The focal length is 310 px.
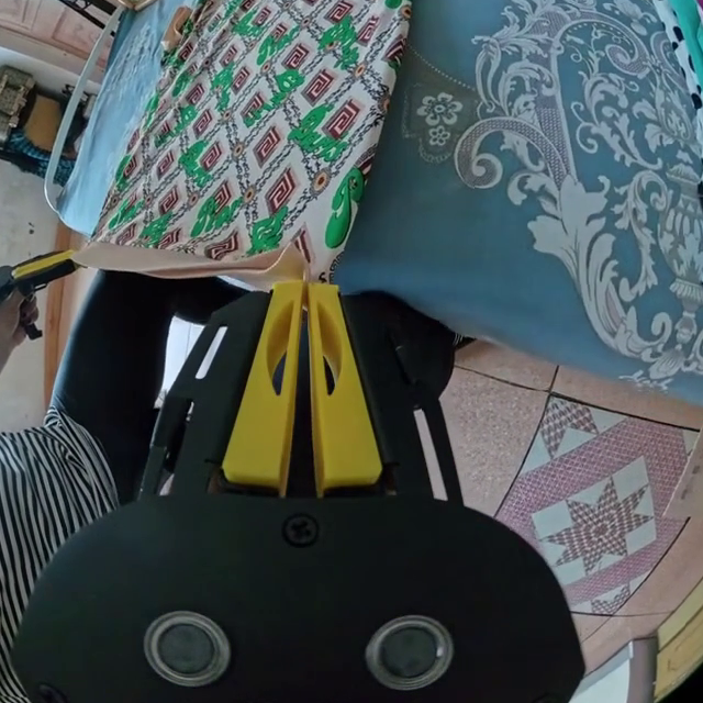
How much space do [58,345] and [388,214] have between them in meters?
4.625

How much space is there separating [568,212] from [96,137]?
1473mm

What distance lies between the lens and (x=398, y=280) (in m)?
0.320

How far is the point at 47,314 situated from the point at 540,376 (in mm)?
4742

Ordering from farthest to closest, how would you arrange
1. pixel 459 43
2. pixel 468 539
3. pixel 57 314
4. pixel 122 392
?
pixel 57 314 > pixel 122 392 > pixel 459 43 > pixel 468 539

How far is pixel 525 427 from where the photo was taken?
34.72 inches

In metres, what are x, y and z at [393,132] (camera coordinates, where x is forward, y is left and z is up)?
(0.300, -0.059, 0.250)

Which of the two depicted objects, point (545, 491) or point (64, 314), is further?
point (64, 314)

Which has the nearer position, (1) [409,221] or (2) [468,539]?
(2) [468,539]

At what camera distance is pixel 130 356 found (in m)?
0.520

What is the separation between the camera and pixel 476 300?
288 millimetres

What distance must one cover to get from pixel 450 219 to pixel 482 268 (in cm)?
5.9

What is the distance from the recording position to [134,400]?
0.523 meters

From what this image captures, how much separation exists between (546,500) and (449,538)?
3.623 feet

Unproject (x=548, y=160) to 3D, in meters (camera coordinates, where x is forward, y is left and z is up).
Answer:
(0.235, -0.204, 0.173)

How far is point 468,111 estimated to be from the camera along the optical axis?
26.2 centimetres

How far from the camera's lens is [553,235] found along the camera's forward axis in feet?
0.791

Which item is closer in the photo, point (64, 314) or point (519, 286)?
point (519, 286)

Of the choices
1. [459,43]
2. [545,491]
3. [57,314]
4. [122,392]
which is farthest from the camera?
[57,314]

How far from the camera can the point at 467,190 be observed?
0.893 ft

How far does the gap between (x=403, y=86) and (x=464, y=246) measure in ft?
0.731

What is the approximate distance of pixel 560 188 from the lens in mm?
233

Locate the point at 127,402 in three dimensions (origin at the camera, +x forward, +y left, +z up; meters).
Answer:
(0.511, 0.437, -0.121)
